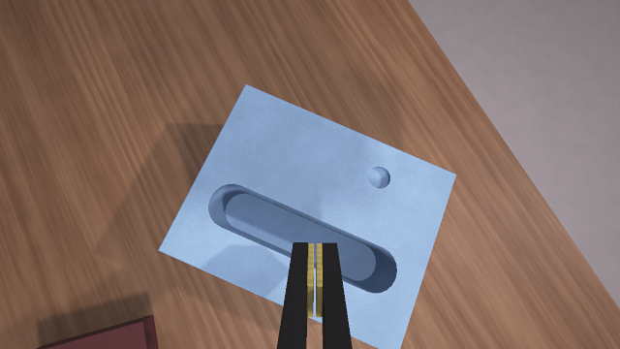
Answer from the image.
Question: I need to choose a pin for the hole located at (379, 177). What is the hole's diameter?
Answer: around 13 mm

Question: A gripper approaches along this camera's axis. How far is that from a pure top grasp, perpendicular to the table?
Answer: around 12 deg

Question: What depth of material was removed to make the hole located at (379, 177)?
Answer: around 4 mm

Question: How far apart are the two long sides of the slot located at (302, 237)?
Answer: around 25 mm

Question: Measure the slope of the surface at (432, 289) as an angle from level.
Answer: around 0 deg

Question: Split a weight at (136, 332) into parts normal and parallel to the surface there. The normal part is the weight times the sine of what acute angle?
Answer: around 90 deg

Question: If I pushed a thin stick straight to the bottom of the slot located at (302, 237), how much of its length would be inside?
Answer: around 41 mm

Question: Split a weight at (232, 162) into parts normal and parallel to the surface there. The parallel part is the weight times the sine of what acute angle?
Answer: around 0 deg

